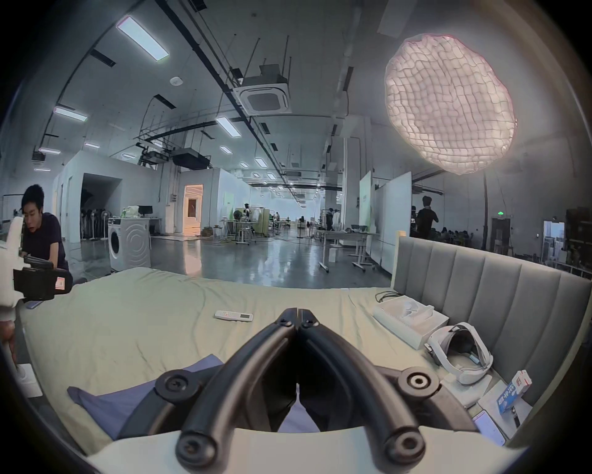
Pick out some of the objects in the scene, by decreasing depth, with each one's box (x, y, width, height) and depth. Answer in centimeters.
- ceiling air conditioner: [171, 148, 39, 22], 564.6 cm
- gray folding table: [318, 230, 60, 43], 338.4 cm
- ceiling air conditioner: [233, 64, 59, 51], 253.3 cm
- white remote control: [215, 310, 38, 12], 64.3 cm
- white open box: [373, 296, 76, 54], 45.2 cm

